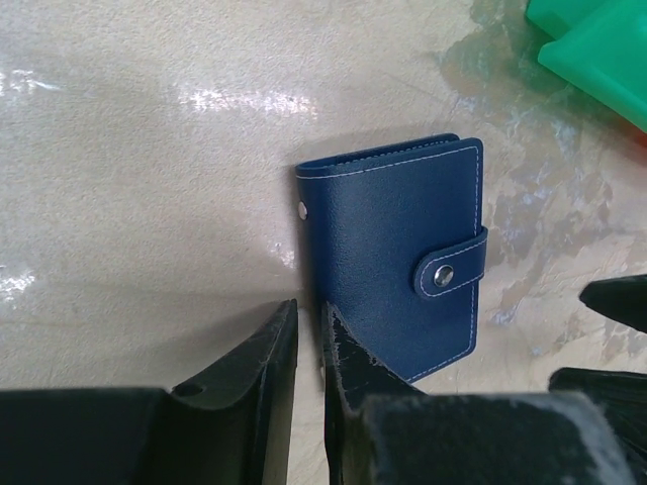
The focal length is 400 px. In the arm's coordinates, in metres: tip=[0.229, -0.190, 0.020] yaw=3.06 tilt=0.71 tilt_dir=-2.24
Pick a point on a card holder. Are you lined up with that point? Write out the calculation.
Card holder: at (389, 212)
Where the gripper would land if lowered vertically: (298, 301)
Offset right in the picture ~ 0.030 m
Offset up in the picture ~ 0.036 m
Picture right, in the arm's axes = (cos(yaw), sin(yaw)) = (cos(3.06), sin(3.06)) = (-0.997, 0.082)
Picture up, in the arm's axes = (-sin(yaw), cos(yaw)) = (-0.082, -0.997)
Move = offset right * picture right + offset up * picture up = 0.030 * (-0.997, 0.082) + 0.036 * (-0.082, -0.997) = (-0.033, -0.033) m
New position = tip + move = (0.229, -0.190) + (-0.033, -0.033) = (0.196, -0.223) m
Distance to move = sqrt((-0.033)**2 + (-0.033)**2) = 0.047 m
Lined up (within 0.02 m)? 0.047 >= 0.02, so no
